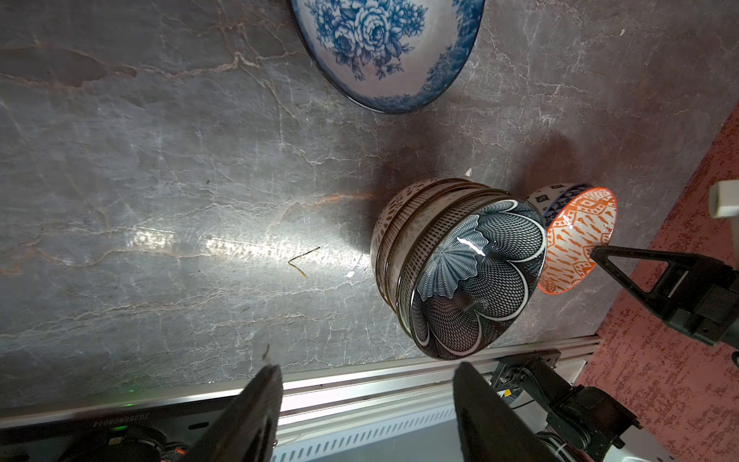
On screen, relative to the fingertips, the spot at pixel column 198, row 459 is lower.
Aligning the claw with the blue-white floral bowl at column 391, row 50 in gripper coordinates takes 2 cm right and 11 cm up.
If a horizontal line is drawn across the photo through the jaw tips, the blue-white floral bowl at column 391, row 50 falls above it.
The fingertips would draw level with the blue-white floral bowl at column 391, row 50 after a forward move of 16 cm.
